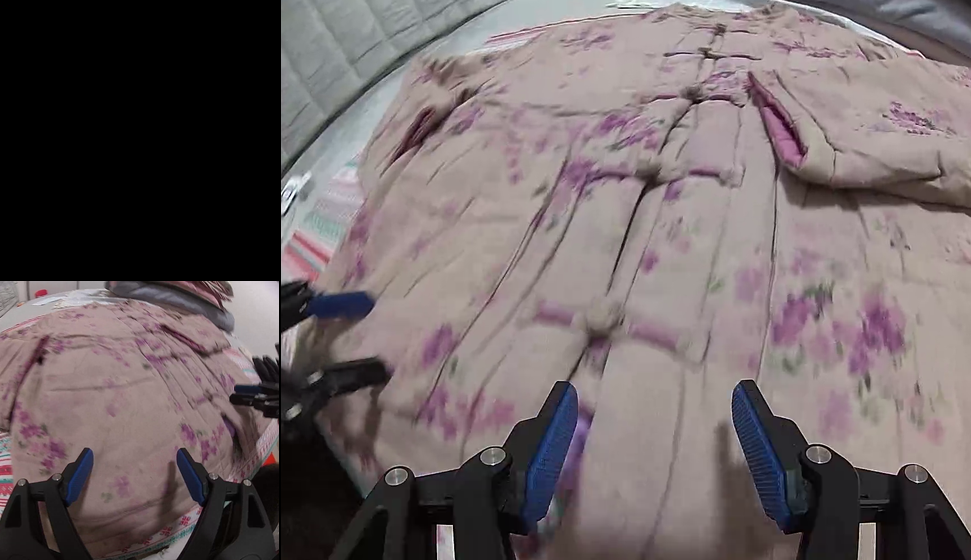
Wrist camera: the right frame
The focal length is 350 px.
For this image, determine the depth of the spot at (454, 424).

4.8 inches, roughly.

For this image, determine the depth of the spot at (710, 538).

3.5 inches, roughly.

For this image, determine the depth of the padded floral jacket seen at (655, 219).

6.5 inches, roughly.

